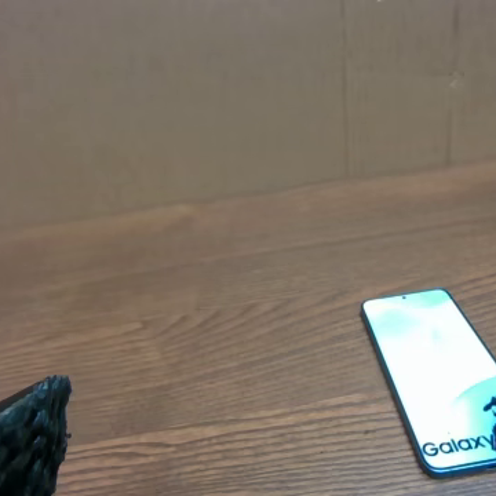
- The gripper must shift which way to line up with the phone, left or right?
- I'm going with right.
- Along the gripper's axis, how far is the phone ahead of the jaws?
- Around 0.166m to go.
